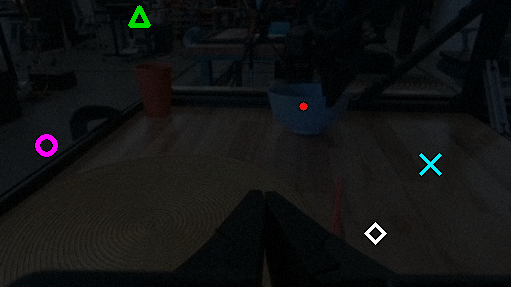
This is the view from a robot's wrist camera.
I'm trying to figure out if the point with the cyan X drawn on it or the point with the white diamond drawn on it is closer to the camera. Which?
The point with the white diamond drawn on it.
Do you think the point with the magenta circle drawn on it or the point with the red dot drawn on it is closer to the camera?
The point with the red dot drawn on it.
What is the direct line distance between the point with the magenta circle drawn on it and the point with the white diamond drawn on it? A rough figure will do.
Approximately 10 feet.
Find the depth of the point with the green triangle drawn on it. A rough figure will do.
Approximately 16 feet.
